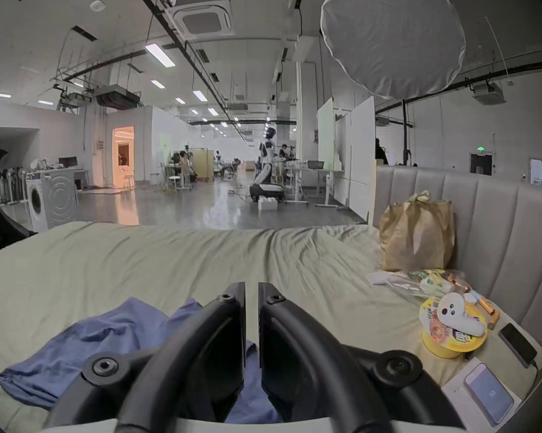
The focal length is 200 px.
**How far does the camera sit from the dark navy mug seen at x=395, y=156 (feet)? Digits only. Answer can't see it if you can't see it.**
can't see it

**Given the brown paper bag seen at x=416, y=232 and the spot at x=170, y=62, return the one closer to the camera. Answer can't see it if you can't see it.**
brown paper bag seen at x=416, y=232

